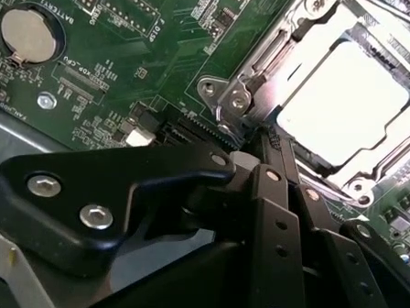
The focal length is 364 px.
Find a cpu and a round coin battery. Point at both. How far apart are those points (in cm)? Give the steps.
Cpu: at (345, 107), depth ≈ 14.8 cm
Round coin battery: at (28, 34), depth ≈ 13.5 cm
Difference in the image plane ≈ 12.6 cm
Depth difference = 14.8 - 13.5 = 1.3 cm
Straight-line distance = sqrt(difference in the image plane^2 + depth difference^2) = sqrt(12.6^2 + 1.3^2) = 12.7 cm
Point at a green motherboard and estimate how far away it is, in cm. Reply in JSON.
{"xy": [134, 40], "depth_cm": 14.3}
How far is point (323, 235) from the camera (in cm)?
10.2
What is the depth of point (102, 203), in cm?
7.9
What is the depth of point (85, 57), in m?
0.15
